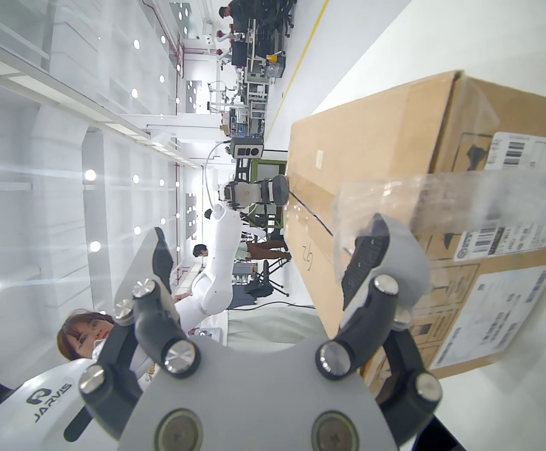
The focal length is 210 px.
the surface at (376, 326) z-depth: 0.06 metres
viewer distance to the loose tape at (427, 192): 0.10 metres
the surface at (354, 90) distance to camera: 0.45 metres
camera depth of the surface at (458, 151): 0.09 metres
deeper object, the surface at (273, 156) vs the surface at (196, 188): the surface at (196, 188)
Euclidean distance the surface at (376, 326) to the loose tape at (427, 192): 0.07 metres
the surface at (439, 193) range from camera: 0.09 metres
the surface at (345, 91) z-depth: 0.49 metres
